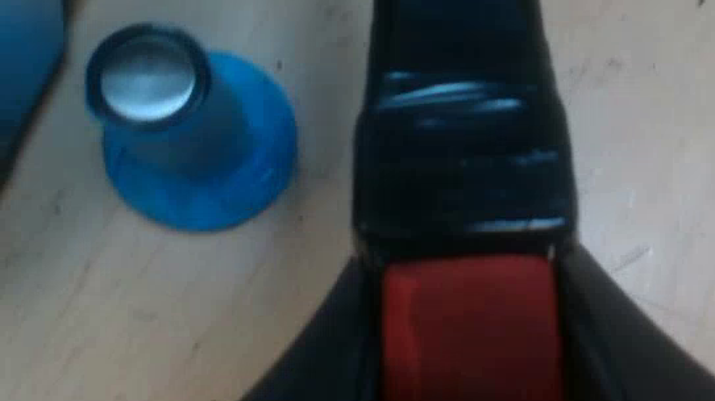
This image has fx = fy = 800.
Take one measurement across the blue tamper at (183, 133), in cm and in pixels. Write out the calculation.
Actual size ≈ 5.0 cm
Edge pixels: (145, 216), (222, 52)
Apparent size = sqrt((222 - 145)^2 + (216 - 52)^2) = 181 px
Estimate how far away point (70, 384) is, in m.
0.213
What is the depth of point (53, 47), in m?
0.216
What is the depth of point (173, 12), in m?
0.237
